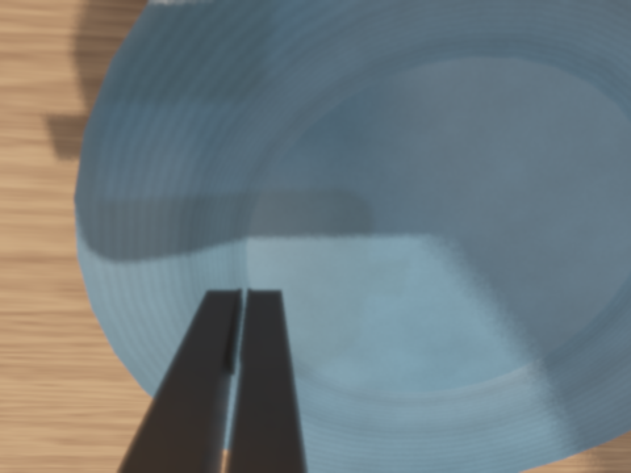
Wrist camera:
The camera sees the spot at (479,71) at a depth of 4.6 inches.
The camera sees the plate at (417,213) at a depth of 5.4 inches.
The camera sees the spot at (501,234) at a depth of 5.6 inches.
The camera sees the spot at (88,151) at a depth of 4.3 inches.
The camera sees the spot at (619,317) at a depth of 6.3 inches.
The camera sees the spot at (623,183) at a depth of 5.3 inches.
